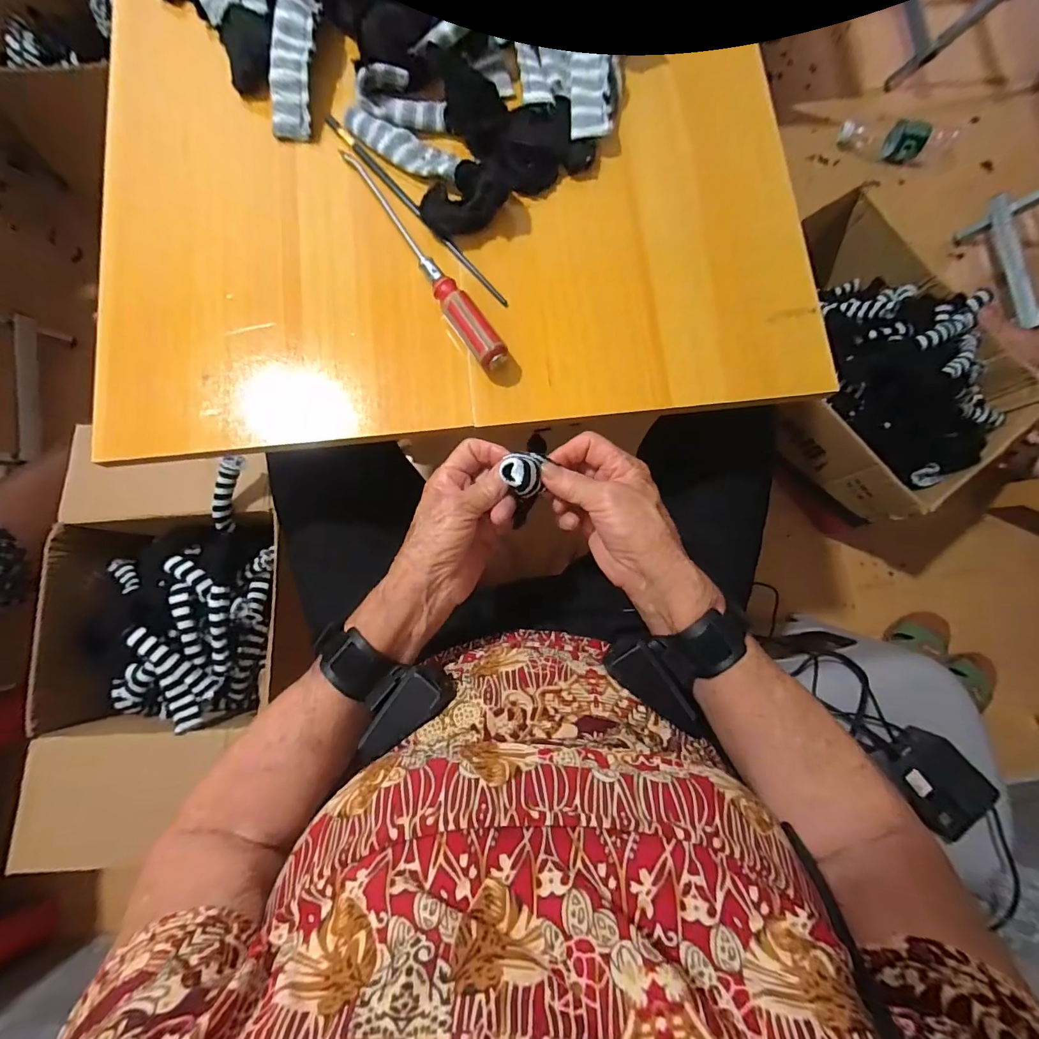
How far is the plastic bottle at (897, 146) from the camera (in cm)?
92.4
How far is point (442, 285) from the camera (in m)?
0.352
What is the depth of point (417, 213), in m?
0.383
